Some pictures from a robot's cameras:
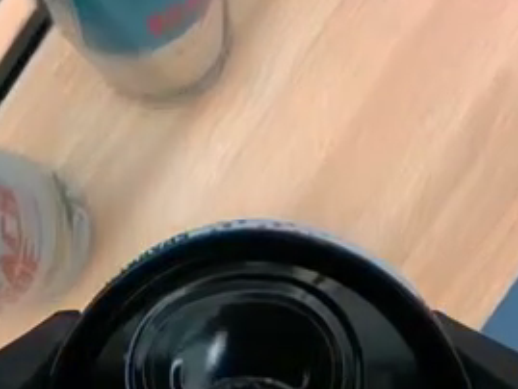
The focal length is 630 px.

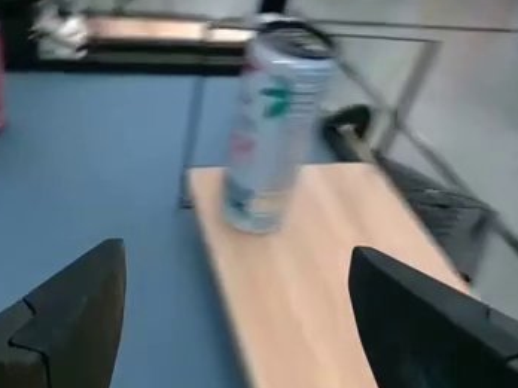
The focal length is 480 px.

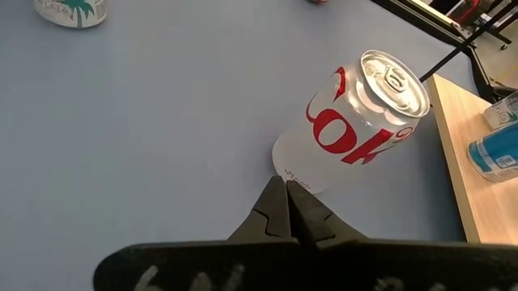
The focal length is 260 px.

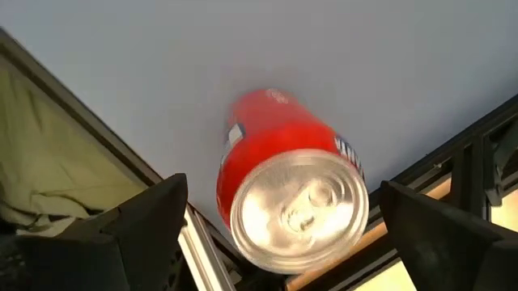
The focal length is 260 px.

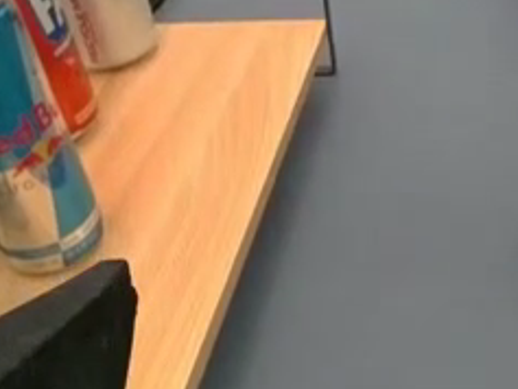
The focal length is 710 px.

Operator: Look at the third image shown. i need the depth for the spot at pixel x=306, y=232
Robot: 70 mm
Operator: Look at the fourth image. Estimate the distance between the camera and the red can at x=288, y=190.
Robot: 100 mm
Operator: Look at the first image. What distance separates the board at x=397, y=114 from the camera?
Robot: 228 mm
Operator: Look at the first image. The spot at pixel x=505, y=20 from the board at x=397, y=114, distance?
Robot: 49 mm
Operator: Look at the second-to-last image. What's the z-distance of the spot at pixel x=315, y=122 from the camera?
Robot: 113 mm
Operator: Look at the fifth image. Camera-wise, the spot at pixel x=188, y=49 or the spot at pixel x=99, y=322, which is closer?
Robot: the spot at pixel x=99, y=322
